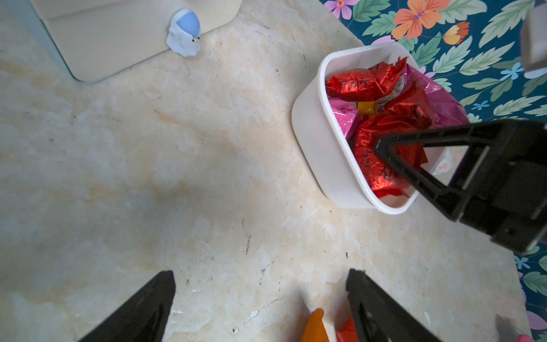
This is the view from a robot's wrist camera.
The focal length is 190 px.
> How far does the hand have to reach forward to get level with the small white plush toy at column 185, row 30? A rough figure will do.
approx. 5 inches
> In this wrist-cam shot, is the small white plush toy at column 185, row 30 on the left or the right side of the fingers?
left
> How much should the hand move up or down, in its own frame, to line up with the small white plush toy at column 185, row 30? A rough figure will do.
4 inches up
